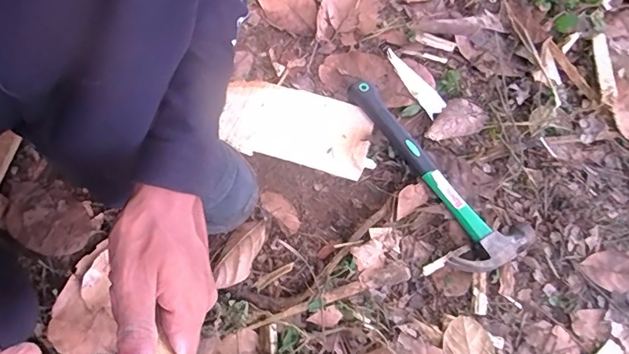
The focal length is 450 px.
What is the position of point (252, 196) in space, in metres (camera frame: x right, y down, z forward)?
(-0.065, 0.020, 0.477)

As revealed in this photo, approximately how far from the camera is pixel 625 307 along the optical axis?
0.465 meters

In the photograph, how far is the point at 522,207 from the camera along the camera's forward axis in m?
0.506

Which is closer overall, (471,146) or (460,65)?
(471,146)

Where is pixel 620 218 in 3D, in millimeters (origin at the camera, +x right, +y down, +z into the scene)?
(336, 45, 497)

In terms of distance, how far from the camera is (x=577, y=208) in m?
0.504

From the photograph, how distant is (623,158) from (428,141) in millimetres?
223

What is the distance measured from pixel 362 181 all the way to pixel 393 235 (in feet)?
0.242

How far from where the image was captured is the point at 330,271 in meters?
0.469

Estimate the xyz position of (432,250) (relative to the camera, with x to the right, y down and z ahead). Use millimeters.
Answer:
(127, 79, 491)

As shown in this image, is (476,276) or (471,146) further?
(471,146)

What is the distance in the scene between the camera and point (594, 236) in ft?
1.609

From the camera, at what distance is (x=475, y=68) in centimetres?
59.4

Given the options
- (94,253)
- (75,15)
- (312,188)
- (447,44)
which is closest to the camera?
(75,15)

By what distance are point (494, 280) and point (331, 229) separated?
0.179m

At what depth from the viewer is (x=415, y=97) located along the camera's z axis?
0.562 meters

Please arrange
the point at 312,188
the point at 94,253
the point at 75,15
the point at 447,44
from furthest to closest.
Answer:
1. the point at 447,44
2. the point at 312,188
3. the point at 94,253
4. the point at 75,15

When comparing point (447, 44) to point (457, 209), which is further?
point (447, 44)

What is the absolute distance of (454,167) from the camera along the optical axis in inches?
20.74

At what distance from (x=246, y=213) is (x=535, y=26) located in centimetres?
43.4

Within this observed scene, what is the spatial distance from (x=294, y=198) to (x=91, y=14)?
1.156 feet

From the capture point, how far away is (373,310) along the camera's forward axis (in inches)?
18.06

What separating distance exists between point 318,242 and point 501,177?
22.4cm
